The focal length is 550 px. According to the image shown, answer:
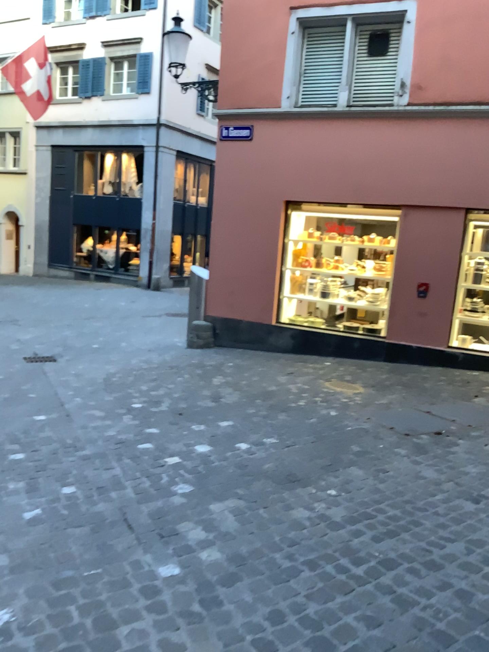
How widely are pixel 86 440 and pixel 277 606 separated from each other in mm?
2265

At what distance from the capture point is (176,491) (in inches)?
124

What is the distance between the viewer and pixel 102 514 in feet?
9.22

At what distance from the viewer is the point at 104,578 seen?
222 centimetres

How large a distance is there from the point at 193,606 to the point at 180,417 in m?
2.57

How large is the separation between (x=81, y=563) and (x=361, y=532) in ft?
4.34

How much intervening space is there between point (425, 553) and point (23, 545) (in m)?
1.83

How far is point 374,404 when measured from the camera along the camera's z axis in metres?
4.91

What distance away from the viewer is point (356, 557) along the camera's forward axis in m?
2.44

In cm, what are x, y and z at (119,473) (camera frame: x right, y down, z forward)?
(-76, 95, 336)

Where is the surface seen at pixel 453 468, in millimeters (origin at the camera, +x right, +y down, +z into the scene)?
(1352, 965, 3520)

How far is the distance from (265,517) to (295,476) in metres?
0.60

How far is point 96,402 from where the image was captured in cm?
498

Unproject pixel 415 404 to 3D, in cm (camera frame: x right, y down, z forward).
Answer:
(153, 77, 487)

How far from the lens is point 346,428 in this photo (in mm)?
4312

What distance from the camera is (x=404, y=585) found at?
88.1 inches

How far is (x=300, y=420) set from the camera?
453 cm
